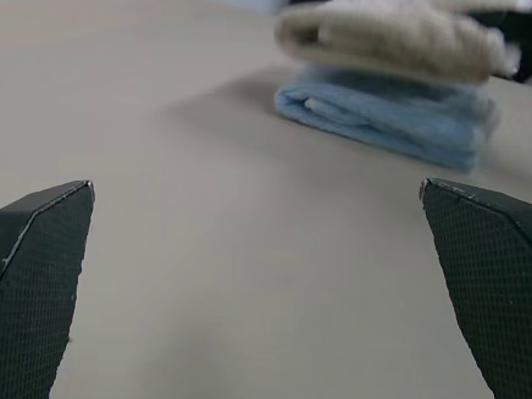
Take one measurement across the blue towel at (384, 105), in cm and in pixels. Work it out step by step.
Real size ≈ 14.5 cm
Opposite edges: (296, 80), (489, 135)
Size in the image = √((489 − 296)² + (135 − 80)²) = 201 px
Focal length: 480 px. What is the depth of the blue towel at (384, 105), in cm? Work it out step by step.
Depth = focal length × real size / size in the image = 480 × 14.5 / 201 = 34.6 cm
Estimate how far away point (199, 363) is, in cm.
17.5
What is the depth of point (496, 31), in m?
0.319
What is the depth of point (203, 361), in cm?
17.6
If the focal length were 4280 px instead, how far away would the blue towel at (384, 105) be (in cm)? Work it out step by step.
Depth = focal length × real size / size in the image = 4280 × 14.5 / 201 = 308.8 cm
